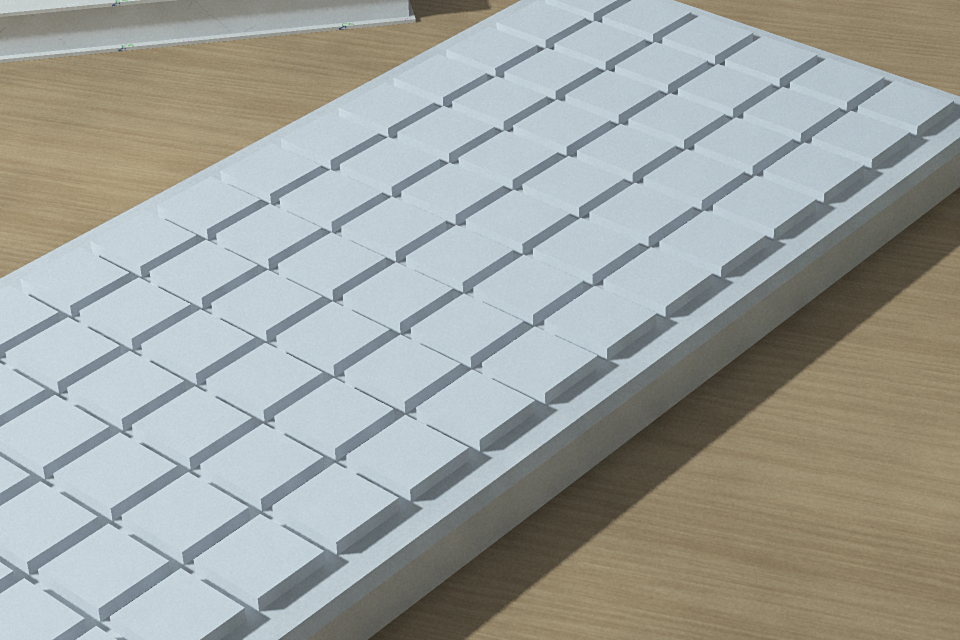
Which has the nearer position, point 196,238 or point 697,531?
point 697,531

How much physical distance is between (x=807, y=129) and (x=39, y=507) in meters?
0.203

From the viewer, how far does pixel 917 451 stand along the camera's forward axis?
0.419 m

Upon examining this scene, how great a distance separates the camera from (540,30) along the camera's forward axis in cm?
53.7

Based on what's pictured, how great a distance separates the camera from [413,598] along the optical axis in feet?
1.256

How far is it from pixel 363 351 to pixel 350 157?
7.9 cm

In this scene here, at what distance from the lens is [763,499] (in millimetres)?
408

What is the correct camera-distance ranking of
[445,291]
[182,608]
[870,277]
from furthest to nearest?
[870,277]
[445,291]
[182,608]

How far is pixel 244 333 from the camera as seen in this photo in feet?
1.410

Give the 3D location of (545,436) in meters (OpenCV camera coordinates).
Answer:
(0.012, 0.022, 0.404)

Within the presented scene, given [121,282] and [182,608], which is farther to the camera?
[121,282]

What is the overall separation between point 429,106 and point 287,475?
0.142 m

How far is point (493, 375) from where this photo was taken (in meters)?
0.418

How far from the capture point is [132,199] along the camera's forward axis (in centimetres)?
50.8

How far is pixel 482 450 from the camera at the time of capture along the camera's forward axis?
40.1 cm

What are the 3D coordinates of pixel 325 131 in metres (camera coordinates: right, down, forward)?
(-0.036, -0.044, 0.497)

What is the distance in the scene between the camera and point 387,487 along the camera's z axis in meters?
0.391

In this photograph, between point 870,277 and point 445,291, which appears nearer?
point 445,291

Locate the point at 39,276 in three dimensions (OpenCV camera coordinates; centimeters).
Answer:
(-9.2, -0.9, 44.9)

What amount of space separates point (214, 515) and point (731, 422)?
0.109m

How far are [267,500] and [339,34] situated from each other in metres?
0.218

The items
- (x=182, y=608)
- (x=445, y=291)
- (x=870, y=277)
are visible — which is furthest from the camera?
(x=870, y=277)

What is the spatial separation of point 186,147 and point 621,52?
10.9cm
